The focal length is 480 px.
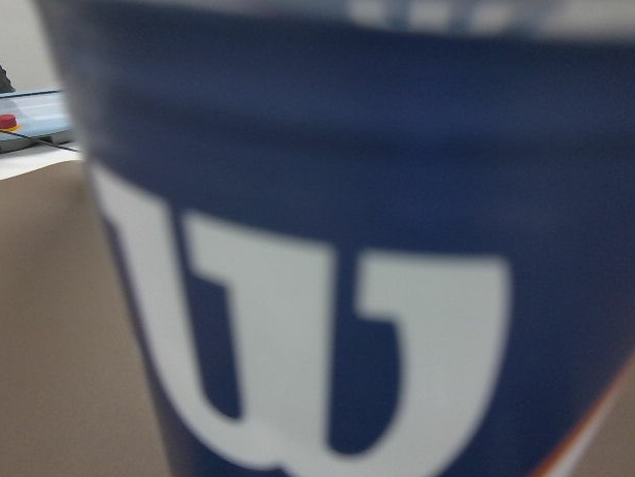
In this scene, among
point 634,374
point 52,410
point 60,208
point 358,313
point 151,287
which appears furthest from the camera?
point 60,208

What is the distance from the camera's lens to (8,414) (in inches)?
9.63

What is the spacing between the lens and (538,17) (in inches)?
5.77

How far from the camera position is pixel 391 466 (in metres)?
0.123

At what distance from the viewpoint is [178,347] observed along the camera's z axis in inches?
5.66

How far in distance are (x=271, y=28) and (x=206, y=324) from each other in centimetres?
8.1

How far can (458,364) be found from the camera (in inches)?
4.67

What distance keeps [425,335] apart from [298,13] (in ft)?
0.289

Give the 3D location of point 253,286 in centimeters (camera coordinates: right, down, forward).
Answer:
(-1.6, 1.2, 12.0)

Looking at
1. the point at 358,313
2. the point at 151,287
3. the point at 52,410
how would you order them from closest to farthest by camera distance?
the point at 358,313 → the point at 151,287 → the point at 52,410

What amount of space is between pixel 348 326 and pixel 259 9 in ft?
0.281

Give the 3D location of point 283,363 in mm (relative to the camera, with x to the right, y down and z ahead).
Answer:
(-9, 32, 122)

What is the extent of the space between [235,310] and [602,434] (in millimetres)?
217

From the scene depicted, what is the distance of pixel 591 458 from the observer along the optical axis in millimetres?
228

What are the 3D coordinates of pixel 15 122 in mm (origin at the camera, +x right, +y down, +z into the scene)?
(-475, -183, 753)

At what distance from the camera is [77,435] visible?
23.6 cm

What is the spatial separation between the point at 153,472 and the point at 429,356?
16.6 cm

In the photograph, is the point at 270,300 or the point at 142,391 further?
the point at 142,391

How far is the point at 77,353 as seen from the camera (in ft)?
0.916

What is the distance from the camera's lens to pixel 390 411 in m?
0.122

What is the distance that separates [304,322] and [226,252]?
0.027 meters

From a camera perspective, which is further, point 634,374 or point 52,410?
point 634,374
